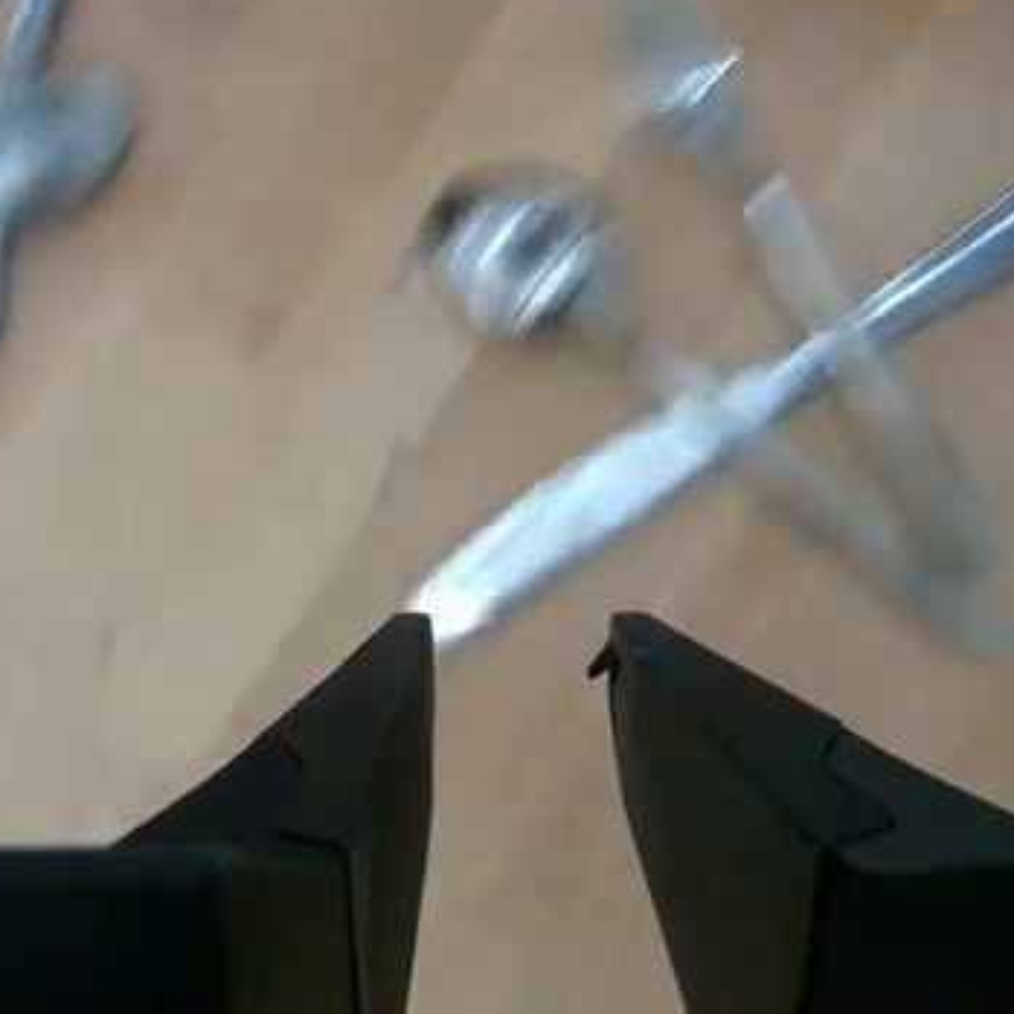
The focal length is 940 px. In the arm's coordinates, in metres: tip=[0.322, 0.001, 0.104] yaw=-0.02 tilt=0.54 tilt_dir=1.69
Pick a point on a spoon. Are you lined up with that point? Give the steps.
Spoon: pixel (509, 254)
Spot straight below the gripper: (512, 670)
Offset right in the image ≈ 0.001 m
Offset up in the image ≈ 0.103 m
Image right, in the arm's axes = (cos(yaw), sin(yaw)) = (cos(-0.02), sin(-0.02)) = (1.000, -0.020)
Image up, in the arm's axes = (-sin(yaw), cos(yaw)) = (0.020, 1.000)
Move = offset right · image right + offset up · image up = 0.001 · (1.000, -0.020) + 0.103 · (0.020, 1.000) = (0.003, 0.103) m
Goal = tip + move = (0.322, 0.001) + (0.003, 0.103) = (0.325, 0.104) m
Length of the move = √(0.003² + 0.103²) = 0.103 m
Lined up (within 0.02 m)? 0.103 ≥ 0.02, so no
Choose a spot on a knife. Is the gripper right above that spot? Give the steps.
Knife: pixel (768, 405)
Spot straight below the gripper: (512, 670)
Offset right in the image ≈ 0.062 m
Offset up in the image ≈ 0.062 m
Image right, in the arm's axes = (cos(yaw), sin(yaw)) = (cos(-0.02), sin(-0.02)) = (1.000, -0.020)
Image up, in the arm's axes = (-sin(yaw), cos(yaw)) = (0.020, 1.000)
Move = offset right · image right + offset up · image up = 0.062 · (1.000, -0.020) + 0.062 · (0.020, 1.000) = (0.063, 0.061) m
Goal = tip + move = (0.322, 0.001) + (0.063, 0.061) = (0.385, 0.062) m
Length of the move = √(0.063² + 0.061²) = 0.088 m
Lined up (within 0.02 m)? 0.088 ≥ 0.02, so no
